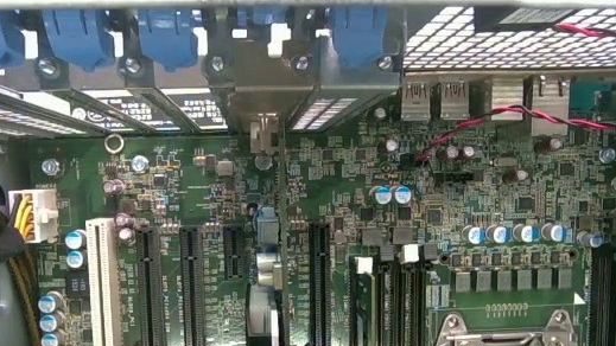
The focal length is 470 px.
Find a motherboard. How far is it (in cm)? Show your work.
Location: (432, 277)
Edge pixels: (39, 269), (590, 281)
Span in pixels = sqrt((590 - 39)^2 + (281 - 269)^2) = 551 px
True span: about 27.3 cm
Depth = focal length * true span / span in pixels = 470 * 27.3 / 551 = 23.3 cm
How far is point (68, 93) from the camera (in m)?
0.12
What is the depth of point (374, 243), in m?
0.23
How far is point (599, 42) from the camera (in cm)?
15.1
